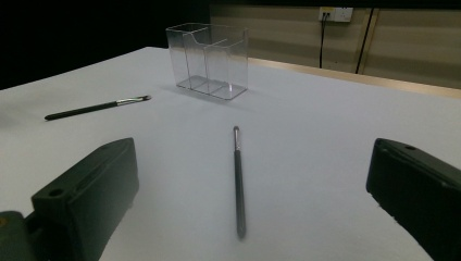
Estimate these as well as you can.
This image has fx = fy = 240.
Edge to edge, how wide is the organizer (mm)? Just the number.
130
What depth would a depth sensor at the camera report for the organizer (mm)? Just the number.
345
